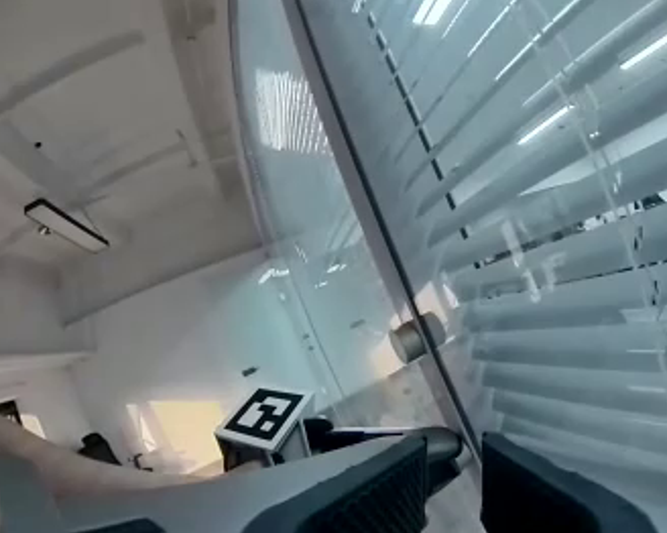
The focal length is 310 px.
Q1. Estimate depth: the spot at [330, 110]. (Unit: cm) Return JSON.
A1. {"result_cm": 26.7}

Q2. Say the depth of the spot at [444, 395]. (Unit: cm) Return JSON.
A2. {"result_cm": 22.5}

Q3. How far is the spot at [253, 257] from me, looking through this camera (cm)? Return JSON.
A3. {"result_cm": 446.1}

